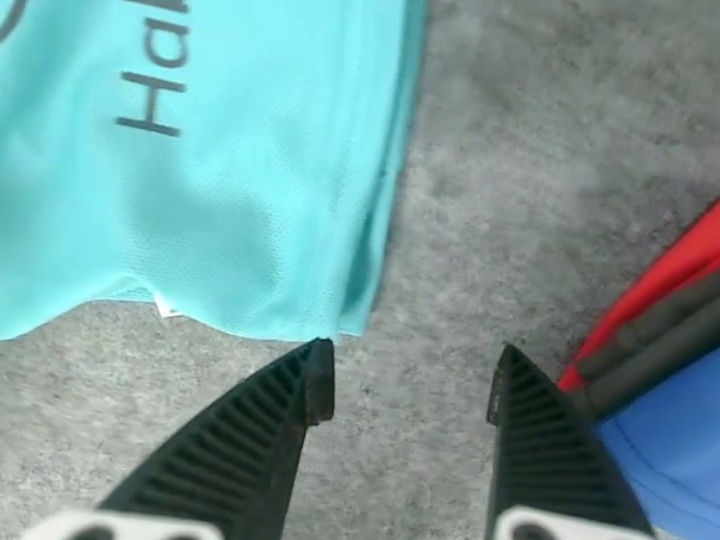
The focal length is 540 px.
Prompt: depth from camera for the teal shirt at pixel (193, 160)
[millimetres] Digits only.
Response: 180

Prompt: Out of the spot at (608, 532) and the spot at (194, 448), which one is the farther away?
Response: spot at (194, 448)

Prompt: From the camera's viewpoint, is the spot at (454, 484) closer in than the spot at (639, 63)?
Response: No

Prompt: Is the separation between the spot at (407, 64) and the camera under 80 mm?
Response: No

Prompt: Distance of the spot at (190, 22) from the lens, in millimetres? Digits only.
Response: 161

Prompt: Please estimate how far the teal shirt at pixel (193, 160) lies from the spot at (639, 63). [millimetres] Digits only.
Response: 142

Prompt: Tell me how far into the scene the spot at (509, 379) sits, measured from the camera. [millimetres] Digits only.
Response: 114

